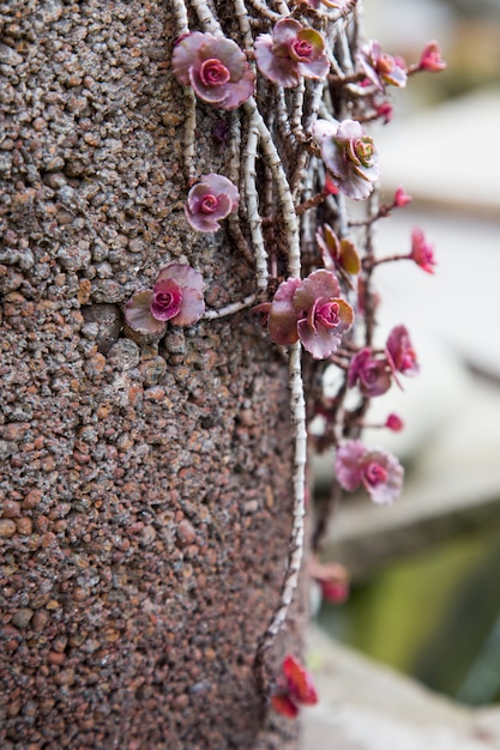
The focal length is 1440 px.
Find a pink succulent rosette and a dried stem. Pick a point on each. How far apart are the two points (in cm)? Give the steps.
Pink succulent rosette: at (309, 314), depth ~ 43.5 cm
Dried stem: at (297, 515), depth ~ 47.9 cm
Difference in the image plane ~ 6.5 cm
Depth difference = 47.9 - 43.5 = 4.4 cm
Straight-line distance = sqrt(difference in the image plane**2 + depth difference**2) = sqrt(6.5**2 + 4.4**2) = 7.8 cm
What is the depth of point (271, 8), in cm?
44.6
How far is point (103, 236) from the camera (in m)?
0.435
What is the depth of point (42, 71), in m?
0.419
